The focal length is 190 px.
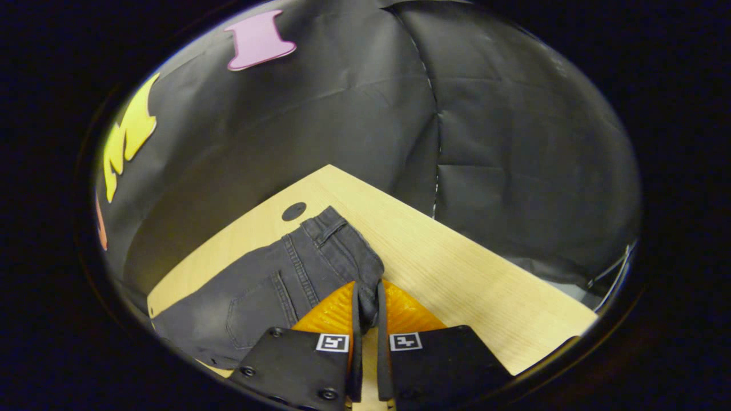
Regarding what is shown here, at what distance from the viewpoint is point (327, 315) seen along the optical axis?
0.08 m

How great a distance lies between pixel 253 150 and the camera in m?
0.34

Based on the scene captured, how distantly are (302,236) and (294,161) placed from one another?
0.28m

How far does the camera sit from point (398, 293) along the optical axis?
0.364ft

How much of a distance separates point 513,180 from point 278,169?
2.399ft

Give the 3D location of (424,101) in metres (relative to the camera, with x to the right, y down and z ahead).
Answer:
(0.176, -0.380, 0.450)

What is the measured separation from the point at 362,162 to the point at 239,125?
351 millimetres

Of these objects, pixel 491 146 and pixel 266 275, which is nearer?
pixel 266 275

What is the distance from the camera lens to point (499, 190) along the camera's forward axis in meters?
0.54

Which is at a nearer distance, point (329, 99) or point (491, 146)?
point (329, 99)

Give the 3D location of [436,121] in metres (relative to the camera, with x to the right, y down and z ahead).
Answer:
(0.225, -0.331, 0.505)

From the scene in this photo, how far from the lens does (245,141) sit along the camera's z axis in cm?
31.8

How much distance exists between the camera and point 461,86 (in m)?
0.38

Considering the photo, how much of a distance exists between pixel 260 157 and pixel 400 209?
353 millimetres

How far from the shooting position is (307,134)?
0.41 metres

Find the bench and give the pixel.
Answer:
(468, 273)

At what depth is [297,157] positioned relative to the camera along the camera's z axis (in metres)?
0.43

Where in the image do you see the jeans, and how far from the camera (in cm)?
(274, 279), 19.1 cm

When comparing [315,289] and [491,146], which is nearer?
[315,289]
